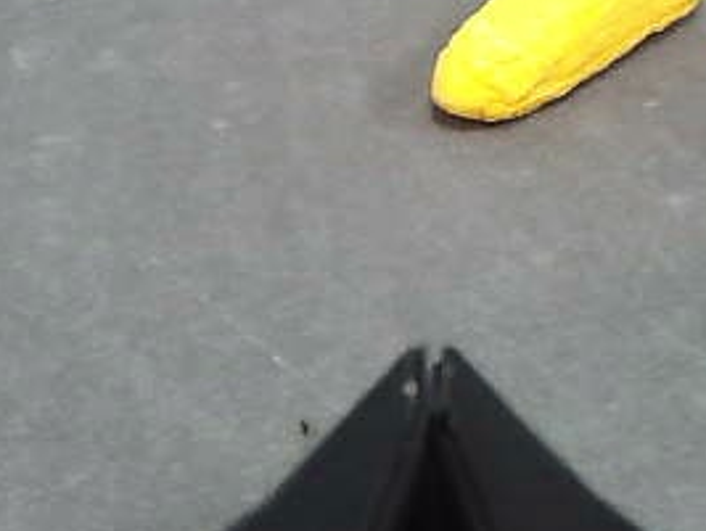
I want to know how far pixel (538, 239) is from the camera. -> ~33.2 cm.
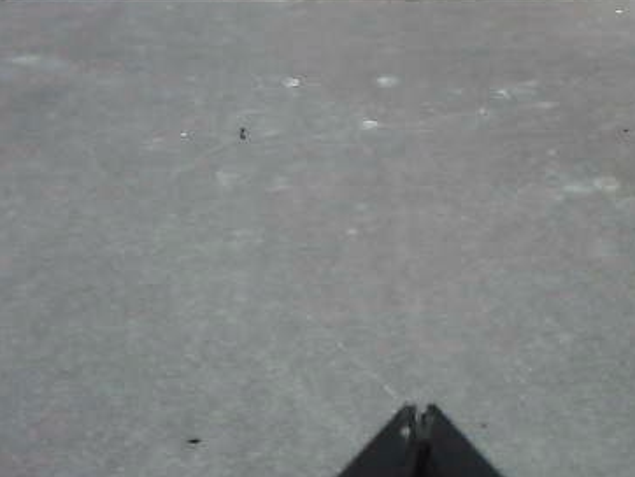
I want to know how far pixel (409, 244) is from the camera. -> ~37.5 cm.
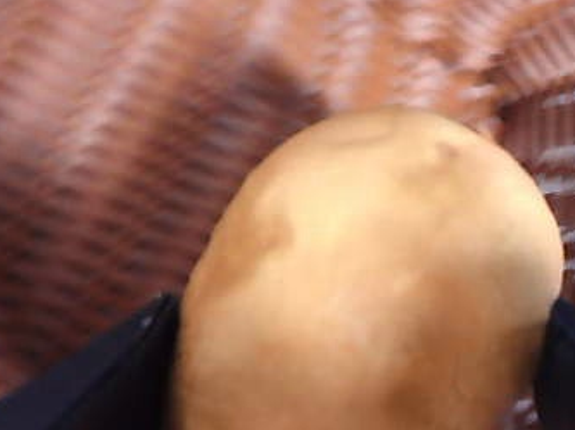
I want to know how far pixel (437, 380) is from the camera. -> ~10.7 cm.
